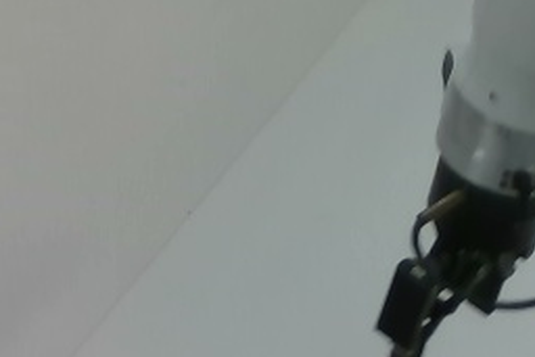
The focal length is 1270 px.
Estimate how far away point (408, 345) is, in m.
0.81
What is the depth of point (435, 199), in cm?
79.1
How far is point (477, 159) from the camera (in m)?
0.74
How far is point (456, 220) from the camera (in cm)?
78.0
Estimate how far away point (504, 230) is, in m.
0.78
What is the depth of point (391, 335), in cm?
81.4
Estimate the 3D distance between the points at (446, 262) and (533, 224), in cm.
6.1
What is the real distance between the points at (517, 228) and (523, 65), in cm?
12.3
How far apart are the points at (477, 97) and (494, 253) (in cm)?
11.3
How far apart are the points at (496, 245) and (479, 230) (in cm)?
1.6
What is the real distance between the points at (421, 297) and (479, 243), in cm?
4.9
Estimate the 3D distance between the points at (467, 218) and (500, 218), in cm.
2.1
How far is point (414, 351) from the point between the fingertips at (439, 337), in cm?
5.6
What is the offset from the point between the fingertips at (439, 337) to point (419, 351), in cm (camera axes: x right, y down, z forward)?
-1.7, 0.6, -5.5
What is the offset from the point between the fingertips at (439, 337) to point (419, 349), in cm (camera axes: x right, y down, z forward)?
-1.7, 0.5, -5.6
